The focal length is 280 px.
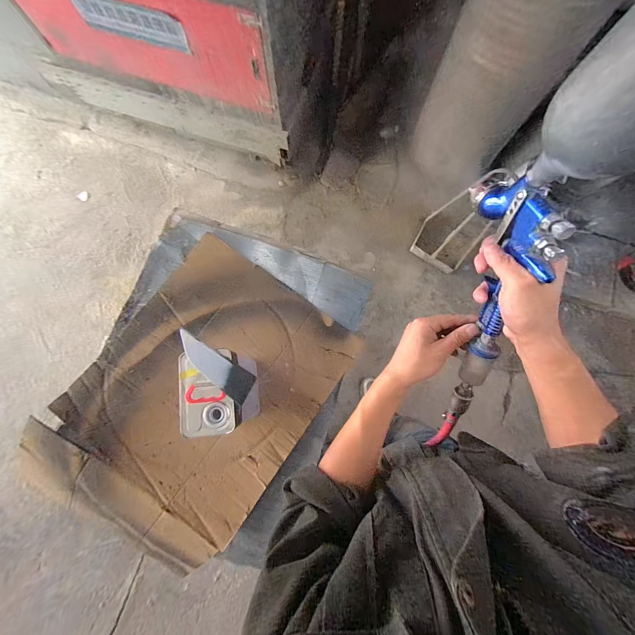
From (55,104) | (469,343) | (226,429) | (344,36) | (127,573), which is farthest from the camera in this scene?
(55,104)

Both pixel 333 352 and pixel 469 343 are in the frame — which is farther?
pixel 333 352

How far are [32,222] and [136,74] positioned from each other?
1.11 metres

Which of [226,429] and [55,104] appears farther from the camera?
[55,104]

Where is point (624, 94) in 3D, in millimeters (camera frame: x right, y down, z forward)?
(190, -138, 173)

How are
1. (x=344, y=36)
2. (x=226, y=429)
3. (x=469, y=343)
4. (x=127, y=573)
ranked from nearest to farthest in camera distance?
(x=469, y=343) < (x=226, y=429) < (x=127, y=573) < (x=344, y=36)

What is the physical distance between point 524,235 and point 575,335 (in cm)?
171.7

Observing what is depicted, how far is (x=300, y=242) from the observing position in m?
1.62

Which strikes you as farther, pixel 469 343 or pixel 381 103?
pixel 381 103

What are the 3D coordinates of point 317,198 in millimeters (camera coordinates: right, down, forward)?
(1, -718, 1673)

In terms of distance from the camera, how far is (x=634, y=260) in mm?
1371

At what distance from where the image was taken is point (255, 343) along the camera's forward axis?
852mm

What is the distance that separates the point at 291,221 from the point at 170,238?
0.84 m

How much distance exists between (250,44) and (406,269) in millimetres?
1186

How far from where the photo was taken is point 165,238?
3.011 feet

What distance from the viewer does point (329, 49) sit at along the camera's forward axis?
1.43 m

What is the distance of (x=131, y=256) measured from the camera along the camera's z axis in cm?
164.8

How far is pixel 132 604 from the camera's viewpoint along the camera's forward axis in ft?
4.03

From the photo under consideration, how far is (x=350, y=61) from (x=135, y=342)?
171.8 centimetres

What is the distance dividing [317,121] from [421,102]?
556 millimetres

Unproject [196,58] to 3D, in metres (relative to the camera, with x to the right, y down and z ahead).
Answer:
(-0.515, -1.103, 1.186)

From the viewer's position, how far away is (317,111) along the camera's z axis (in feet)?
5.08

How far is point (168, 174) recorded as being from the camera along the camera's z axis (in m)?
1.70
